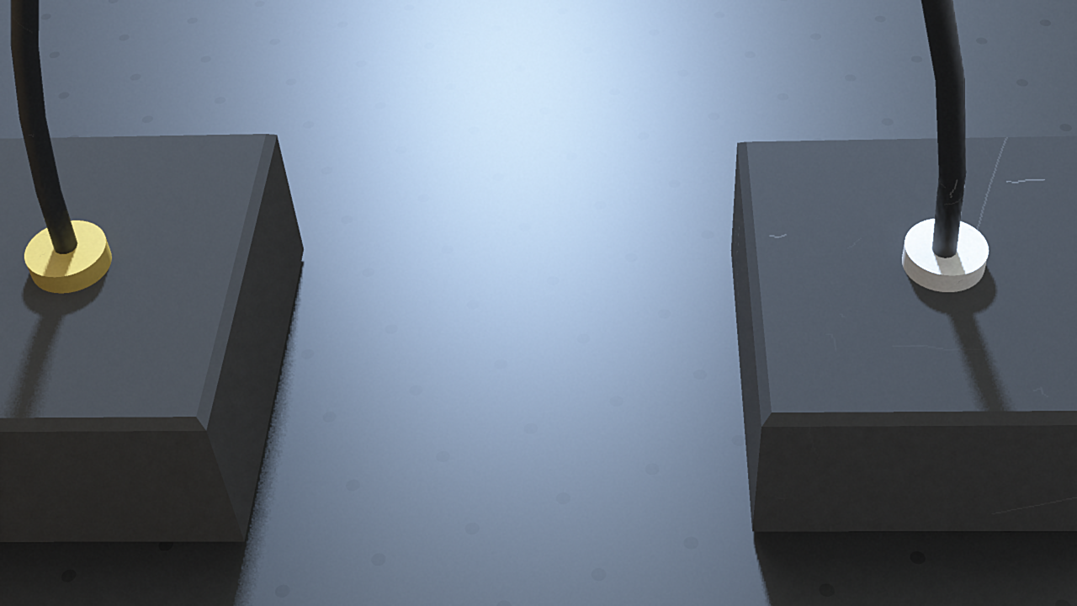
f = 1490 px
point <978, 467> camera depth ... 0.302 m.
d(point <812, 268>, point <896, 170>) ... 0.038 m.
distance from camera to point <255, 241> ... 0.338 m.
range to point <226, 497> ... 0.314 m.
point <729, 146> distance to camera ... 0.410 m.
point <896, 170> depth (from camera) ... 0.341 m.
